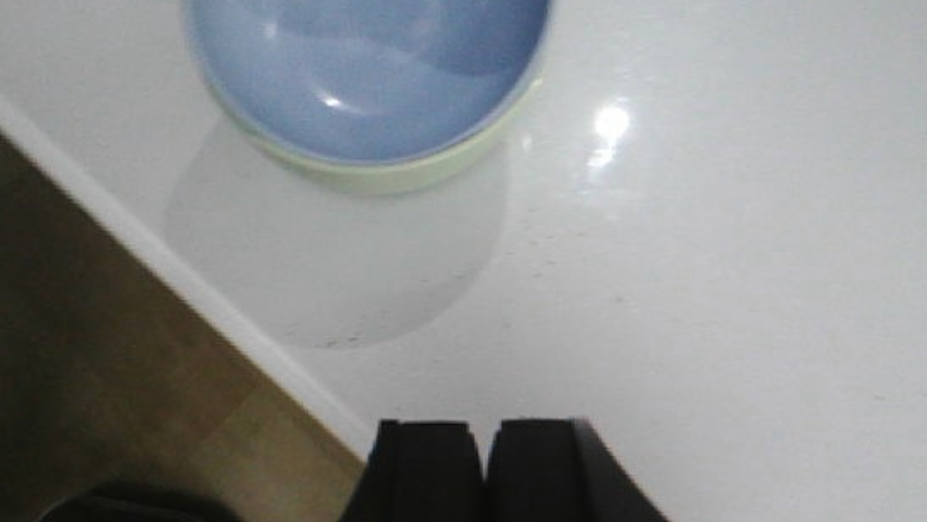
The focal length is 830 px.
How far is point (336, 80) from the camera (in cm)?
35.2
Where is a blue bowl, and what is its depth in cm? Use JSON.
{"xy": [366, 9], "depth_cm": 35.7}
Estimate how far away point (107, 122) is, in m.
0.365
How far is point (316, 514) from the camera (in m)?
1.059
